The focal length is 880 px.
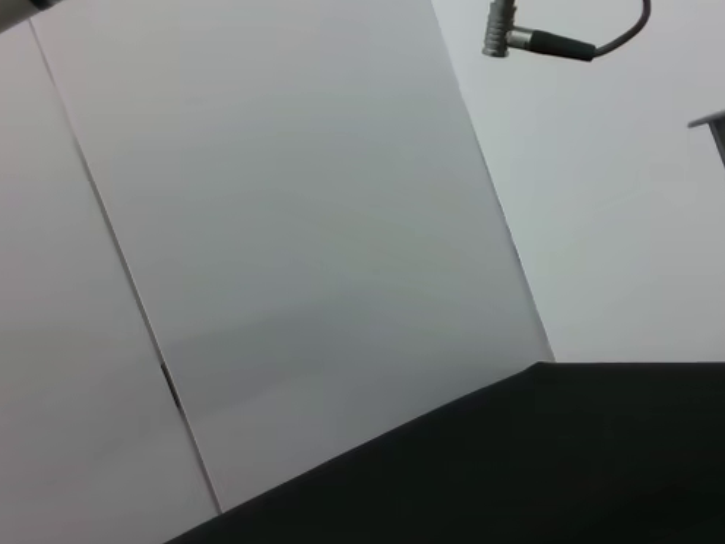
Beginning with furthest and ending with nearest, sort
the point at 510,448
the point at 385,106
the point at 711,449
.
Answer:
the point at 385,106 → the point at 510,448 → the point at 711,449

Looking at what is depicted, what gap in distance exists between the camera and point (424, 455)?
2.593ft

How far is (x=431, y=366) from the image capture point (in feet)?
2.98

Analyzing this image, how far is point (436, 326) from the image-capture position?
0.91 m

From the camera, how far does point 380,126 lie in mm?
886

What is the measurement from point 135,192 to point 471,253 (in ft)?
1.15

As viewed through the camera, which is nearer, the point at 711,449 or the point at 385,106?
the point at 711,449

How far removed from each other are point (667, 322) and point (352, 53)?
15.54 inches

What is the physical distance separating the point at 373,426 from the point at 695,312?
32.2 cm

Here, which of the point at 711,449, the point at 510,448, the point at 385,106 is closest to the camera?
the point at 711,449

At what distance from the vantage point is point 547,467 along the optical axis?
66.7 centimetres

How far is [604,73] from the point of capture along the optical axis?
778 mm

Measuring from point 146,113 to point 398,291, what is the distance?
0.975 ft

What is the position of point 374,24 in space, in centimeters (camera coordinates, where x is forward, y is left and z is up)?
(88.4, -1.2, 24.9)

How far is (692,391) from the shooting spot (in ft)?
2.38

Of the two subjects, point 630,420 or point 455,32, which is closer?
point 630,420

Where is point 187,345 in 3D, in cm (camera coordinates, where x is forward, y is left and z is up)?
(80.3, 15.7, -6.6)

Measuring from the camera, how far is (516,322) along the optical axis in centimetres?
95.3

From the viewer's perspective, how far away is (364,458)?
835 mm

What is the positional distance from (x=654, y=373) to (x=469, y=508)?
0.26 meters

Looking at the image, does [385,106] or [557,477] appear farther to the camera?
[385,106]

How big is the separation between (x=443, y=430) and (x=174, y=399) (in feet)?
0.82

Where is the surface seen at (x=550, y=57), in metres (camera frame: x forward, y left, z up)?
(0.822, -0.175, 0.200)
